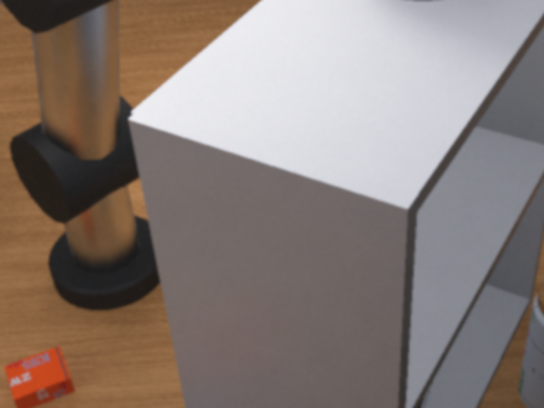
<question>Any idea how far the surface at 53,25 is from the box located at 39,379?</question>
<answer>Straight line: 39.1 centimeters.</answer>
<question>The box located at 39,379 is how far from the camera?</question>
<answer>94.3 centimeters from the camera.</answer>
<question>Estimate the camera's range to the surface at 68,17.</question>
<answer>The depth is 75.2 centimeters.</answer>
<question>What's the distance between the surface at 62,74 and the surface at 73,172?</question>
<answer>Roughly 12.3 centimeters.</answer>
<question>The surface at 487,388 is how far from the camera?</question>
<answer>Its depth is about 92.1 centimeters.</answer>
<question>How far does the camera sit from the surface at 73,172?</question>
<answer>The depth is 91.5 centimeters.</answer>
<question>If I'm looking through this camera, how far away is the surface at 438,250?</question>
<answer>Looks like 76.5 centimeters.</answer>
<question>i need the depth for the surface at 498,108</question>
<answer>Roughly 86.8 centimeters from the viewpoint.</answer>
